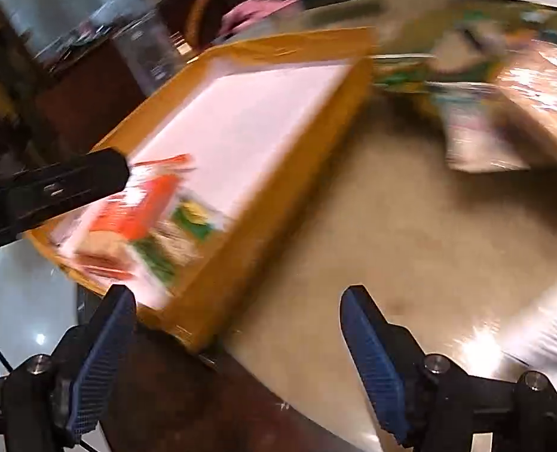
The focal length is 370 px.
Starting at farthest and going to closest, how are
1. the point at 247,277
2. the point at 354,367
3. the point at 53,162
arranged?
the point at 53,162 > the point at 247,277 > the point at 354,367

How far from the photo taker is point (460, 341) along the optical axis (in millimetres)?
173

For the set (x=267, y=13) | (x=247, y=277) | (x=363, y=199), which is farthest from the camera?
(x=267, y=13)

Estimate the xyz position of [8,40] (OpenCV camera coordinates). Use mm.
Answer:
(-922, -627, 890)

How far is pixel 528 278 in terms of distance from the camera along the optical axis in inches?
6.98

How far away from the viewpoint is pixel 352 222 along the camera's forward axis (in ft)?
0.844

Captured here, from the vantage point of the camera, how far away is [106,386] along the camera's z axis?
85mm

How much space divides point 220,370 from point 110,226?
0.138m

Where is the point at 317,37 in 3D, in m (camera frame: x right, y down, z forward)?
(0.042, -0.187, 0.333)

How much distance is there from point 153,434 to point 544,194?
29.7cm

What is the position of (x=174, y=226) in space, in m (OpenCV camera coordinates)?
(-0.074, 0.001, 0.255)

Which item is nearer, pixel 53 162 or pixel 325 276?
pixel 325 276

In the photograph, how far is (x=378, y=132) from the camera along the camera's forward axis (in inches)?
12.24

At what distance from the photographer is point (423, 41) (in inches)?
13.74

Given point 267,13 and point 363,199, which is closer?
point 363,199

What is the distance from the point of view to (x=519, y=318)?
0.166 m

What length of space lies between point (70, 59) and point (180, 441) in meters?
1.326

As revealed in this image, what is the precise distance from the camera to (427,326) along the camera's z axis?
0.614ft

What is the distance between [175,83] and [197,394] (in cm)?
33.5

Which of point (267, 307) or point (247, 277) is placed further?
point (267, 307)

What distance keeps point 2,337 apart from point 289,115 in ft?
6.552

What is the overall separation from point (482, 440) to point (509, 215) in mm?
140

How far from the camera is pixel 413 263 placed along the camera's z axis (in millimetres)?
217
